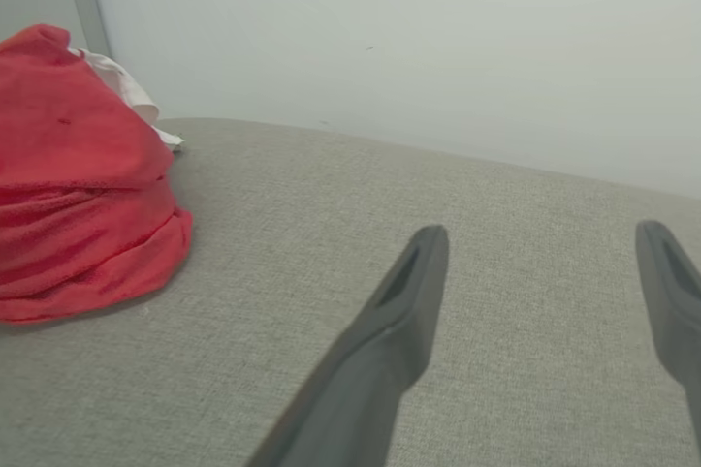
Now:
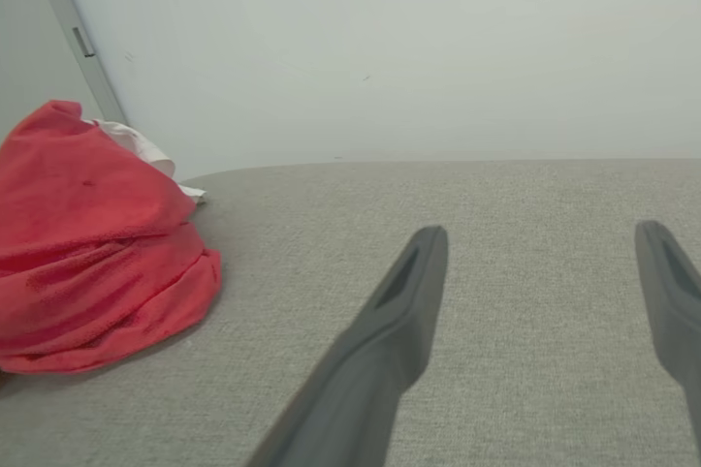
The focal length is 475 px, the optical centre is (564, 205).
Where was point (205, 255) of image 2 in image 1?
[176, 215]
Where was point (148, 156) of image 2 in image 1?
[132, 98]
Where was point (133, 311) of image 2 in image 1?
[91, 267]
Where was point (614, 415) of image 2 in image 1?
[579, 462]
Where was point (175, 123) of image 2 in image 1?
[159, 54]
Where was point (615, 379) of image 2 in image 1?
[584, 424]
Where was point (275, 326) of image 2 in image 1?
[241, 307]
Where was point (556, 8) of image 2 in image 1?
[576, 20]
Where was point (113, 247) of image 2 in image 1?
[81, 196]
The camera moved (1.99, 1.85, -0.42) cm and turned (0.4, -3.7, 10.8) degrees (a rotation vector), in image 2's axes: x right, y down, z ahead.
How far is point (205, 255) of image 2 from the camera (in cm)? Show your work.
Same point in image 1: (176, 215)
Lens distortion: too large to triangulate
Depth ≈ 30.3 cm
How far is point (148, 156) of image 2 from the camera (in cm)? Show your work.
Same point in image 1: (132, 98)
Lens distortion: too large to triangulate
Depth ≈ 31.7 cm
